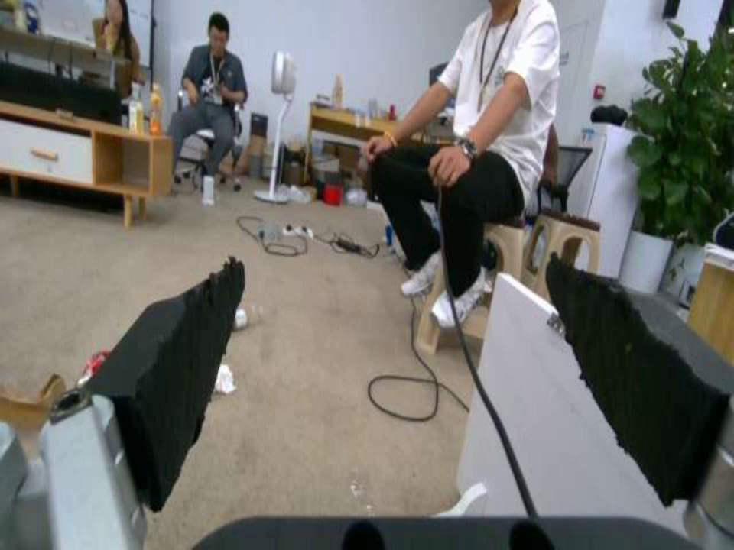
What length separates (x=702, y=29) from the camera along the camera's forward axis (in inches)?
132.65

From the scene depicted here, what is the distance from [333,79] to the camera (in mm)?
4810

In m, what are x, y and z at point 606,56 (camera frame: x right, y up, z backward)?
(2.252, 1.552, -3.532)

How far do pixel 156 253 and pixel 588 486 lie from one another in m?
1.872

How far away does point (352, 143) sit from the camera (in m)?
4.792

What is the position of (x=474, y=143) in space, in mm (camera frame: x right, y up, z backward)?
(313, 291, -1112)

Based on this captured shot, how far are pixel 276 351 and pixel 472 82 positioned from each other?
103.7 centimetres

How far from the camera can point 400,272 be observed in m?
2.351

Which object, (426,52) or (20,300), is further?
(426,52)

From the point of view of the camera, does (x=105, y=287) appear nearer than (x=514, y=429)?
No

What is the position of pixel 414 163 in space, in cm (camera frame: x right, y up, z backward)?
(18.1, 33.8, -151.7)

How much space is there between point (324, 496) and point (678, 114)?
12.344ft

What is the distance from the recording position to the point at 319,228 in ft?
9.713

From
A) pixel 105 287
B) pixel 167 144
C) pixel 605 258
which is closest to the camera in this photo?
pixel 105 287

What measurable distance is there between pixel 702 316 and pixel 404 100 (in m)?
3.876

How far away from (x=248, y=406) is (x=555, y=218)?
6.350 ft

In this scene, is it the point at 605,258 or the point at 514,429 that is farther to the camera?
the point at 605,258

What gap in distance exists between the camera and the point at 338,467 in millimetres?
880

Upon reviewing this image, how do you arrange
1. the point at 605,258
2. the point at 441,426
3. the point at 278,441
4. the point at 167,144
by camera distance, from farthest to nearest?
1. the point at 605,258
2. the point at 167,144
3. the point at 441,426
4. the point at 278,441

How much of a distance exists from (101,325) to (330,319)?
2.599ft

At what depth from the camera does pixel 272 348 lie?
127.7 centimetres

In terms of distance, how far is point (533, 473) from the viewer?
0.620 metres

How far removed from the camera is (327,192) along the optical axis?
391.0 centimetres
